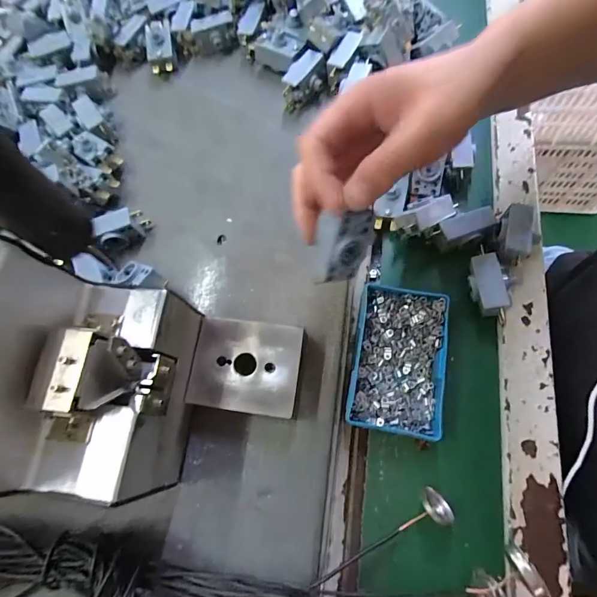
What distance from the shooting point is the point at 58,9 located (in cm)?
42.3

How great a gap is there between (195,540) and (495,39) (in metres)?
0.368

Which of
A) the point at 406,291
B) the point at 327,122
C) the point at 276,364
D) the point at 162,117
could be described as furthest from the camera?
the point at 162,117

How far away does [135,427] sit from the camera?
211mm

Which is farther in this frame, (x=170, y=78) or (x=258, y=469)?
(x=170, y=78)

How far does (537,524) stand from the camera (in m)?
0.255

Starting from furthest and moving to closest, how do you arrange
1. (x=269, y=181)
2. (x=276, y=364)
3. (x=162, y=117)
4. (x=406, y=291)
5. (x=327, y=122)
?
(x=162, y=117) > (x=269, y=181) > (x=406, y=291) > (x=276, y=364) > (x=327, y=122)

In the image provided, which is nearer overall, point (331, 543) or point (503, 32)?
point (503, 32)

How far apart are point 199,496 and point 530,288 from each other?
31.6 cm

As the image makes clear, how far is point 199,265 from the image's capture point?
0.328 metres

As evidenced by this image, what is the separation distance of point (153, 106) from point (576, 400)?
497 millimetres

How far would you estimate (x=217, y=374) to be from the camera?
10.51 inches

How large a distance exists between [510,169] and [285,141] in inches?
8.75

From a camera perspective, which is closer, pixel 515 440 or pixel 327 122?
pixel 327 122

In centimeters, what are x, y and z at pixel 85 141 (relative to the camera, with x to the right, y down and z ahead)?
(-20.8, -15.3, 35.2)

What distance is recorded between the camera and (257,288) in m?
0.313

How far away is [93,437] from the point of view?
0.685 ft

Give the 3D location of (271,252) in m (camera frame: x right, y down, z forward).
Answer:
(-0.024, -0.041, 0.322)

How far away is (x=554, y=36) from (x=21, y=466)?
1.317ft

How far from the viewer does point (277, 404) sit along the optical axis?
0.253 m

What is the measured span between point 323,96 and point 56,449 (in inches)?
14.58

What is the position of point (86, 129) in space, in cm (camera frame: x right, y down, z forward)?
(-21.7, -17.3, 37.0)

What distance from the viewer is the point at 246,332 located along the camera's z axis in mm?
276
